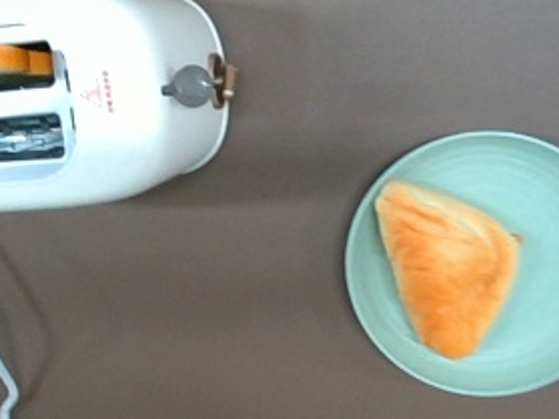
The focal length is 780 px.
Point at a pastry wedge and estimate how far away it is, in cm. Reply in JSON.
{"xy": [453, 255], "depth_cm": 53.1}
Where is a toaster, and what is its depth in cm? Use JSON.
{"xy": [127, 115], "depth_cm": 43.5}
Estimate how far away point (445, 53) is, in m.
0.549
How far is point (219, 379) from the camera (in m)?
0.637
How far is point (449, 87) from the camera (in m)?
0.554
